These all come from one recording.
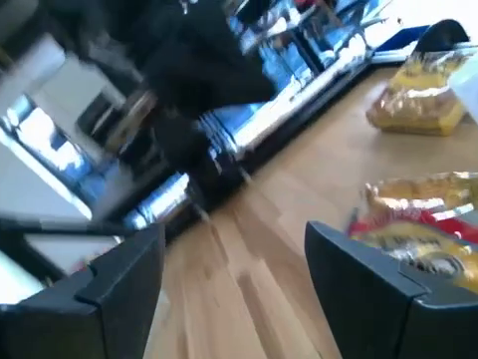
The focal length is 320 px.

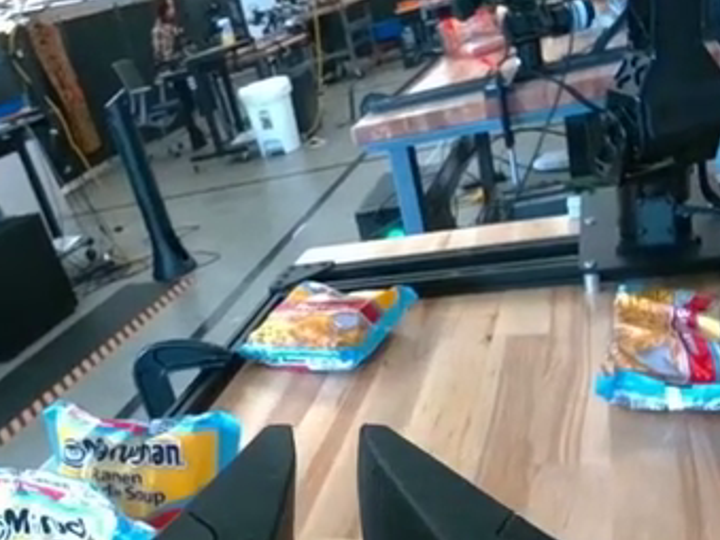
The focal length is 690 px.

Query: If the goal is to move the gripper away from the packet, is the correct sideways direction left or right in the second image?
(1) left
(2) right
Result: 1
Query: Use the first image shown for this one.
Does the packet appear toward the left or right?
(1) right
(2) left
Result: 1
